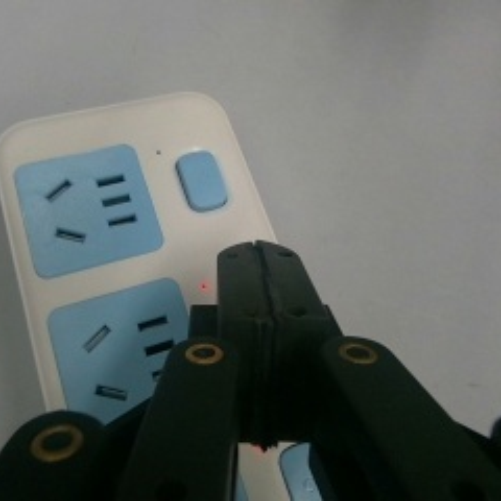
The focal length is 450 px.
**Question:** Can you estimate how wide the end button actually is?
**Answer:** Roughly 12 mm

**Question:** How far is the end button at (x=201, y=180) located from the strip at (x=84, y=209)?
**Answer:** Roughly 34 mm

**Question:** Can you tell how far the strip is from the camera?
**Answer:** Roughly 124 mm

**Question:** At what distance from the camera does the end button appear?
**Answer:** Roughly 132 mm

